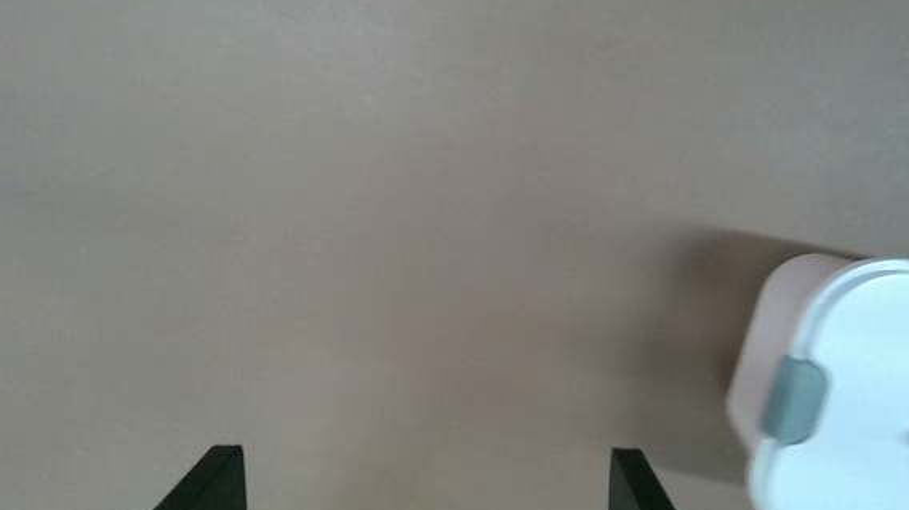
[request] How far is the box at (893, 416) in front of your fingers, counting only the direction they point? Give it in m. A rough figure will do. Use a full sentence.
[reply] The approach-axis offset between the TCP and the box at (893, 416) is 0.29 m.
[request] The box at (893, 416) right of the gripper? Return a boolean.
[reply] true
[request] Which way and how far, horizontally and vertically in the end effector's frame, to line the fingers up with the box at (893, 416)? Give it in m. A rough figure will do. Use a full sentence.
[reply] Aligning the claw with the box at (893, 416) in the tool frame takes 0.33 m to the right and 0.09 m down.
